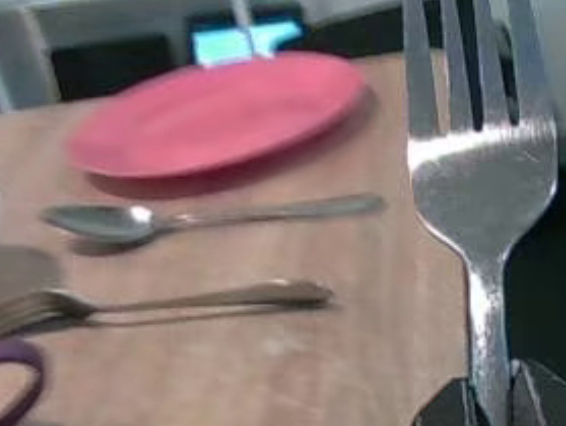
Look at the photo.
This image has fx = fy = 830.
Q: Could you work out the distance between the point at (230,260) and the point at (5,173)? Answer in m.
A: Measured point to point, the point at (230,260) and the point at (5,173) are 0.242 meters apart.
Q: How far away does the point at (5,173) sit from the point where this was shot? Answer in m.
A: The point at (5,173) is at a depth of 0.608 meters.
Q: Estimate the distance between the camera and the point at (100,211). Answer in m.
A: The camera is separated from the point at (100,211) by 0.493 meters.
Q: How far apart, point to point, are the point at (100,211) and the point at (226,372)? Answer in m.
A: The Euclidean distance from the point at (100,211) to the point at (226,372) measures 0.173 meters.
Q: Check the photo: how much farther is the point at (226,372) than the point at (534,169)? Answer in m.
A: The camera's distance to the point at (226,372) is greater than its distance to the point at (534,169) by 0.230 meters.
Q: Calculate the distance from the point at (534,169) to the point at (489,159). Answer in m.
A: As the crow flies, the point at (534,169) to the point at (489,159) is 0.008 meters.
